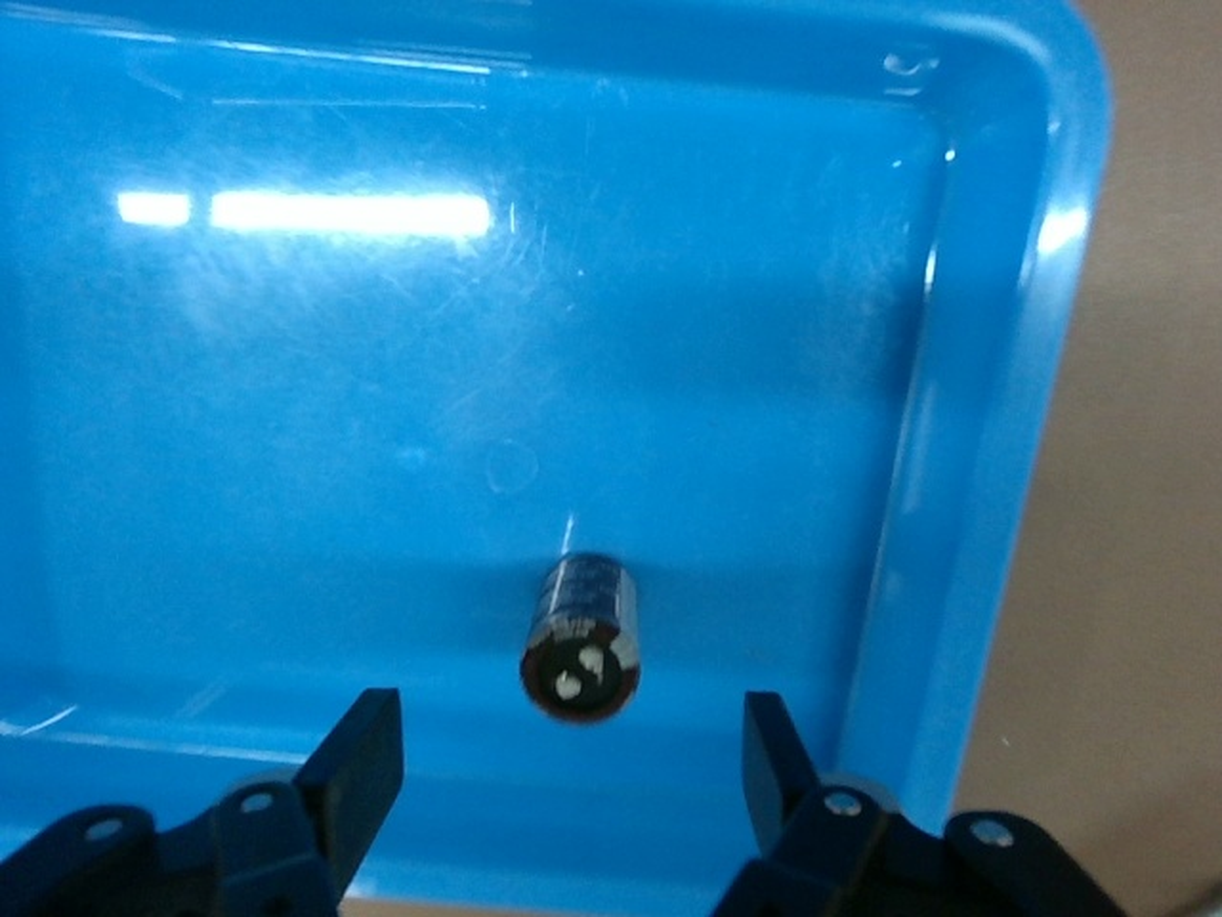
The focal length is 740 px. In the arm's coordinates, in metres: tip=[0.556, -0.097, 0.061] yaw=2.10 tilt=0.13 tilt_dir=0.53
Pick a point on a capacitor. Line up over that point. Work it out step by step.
Capacitor: pixel (583, 661)
Where the gripper would land: (575, 695)
Gap right in the picture ~ 0.002 m
Gap up in the picture ~ 0.009 m
Picture right, in the arm's axes = (cos(yaw), sin(yaw)) = (cos(2.10), sin(2.10)) = (-0.505, 0.863)
Picture up, in the arm's axes = (-sin(yaw), cos(yaw)) = (-0.863, -0.505)
Move = gap right * picture right + gap up * picture up = 0.002 * (-0.505, 0.863) + 0.009 * (-0.863, -0.505) = (-0.009, -0.003) m
Goal = tip + move = (0.556, -0.097) + (-0.009, -0.003) = (0.547, -0.100) m
Length of the move = sqrt((-0.009)**2 + (-0.003)**2) = 0.009 m
Lined up before moving (within 0.02 m)? 0.009 < 0.02, so yes
